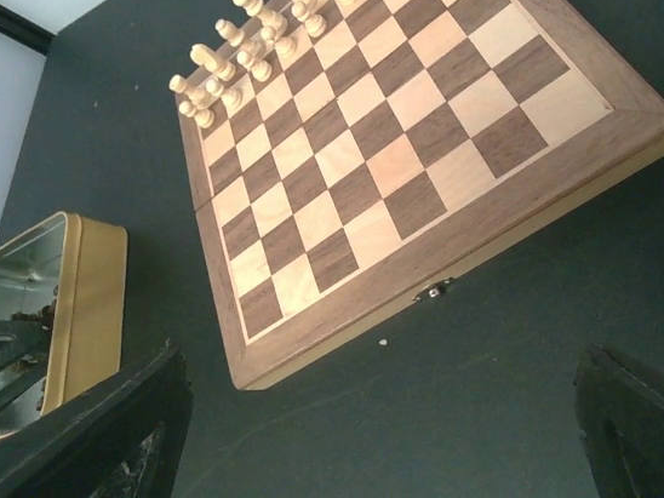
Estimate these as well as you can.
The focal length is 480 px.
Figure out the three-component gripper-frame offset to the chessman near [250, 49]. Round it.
10 centimeters left, 2 centimeters up and 32 centimeters forward
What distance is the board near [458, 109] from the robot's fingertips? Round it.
20 centimeters
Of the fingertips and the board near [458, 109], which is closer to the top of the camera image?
the board near [458, 109]
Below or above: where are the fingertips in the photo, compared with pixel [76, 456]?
above
